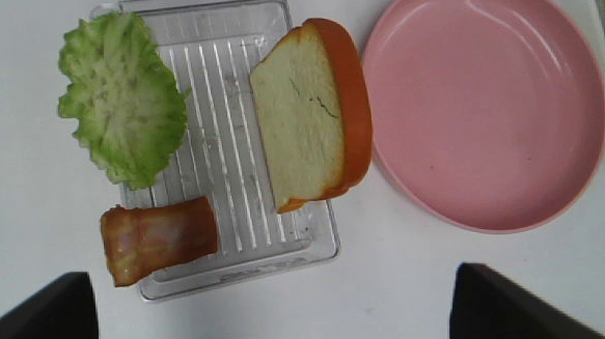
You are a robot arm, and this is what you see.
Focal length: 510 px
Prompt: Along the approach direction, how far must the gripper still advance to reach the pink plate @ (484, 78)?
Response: 32.8 centimetres

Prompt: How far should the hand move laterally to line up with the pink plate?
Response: 18.4 centimetres to the right

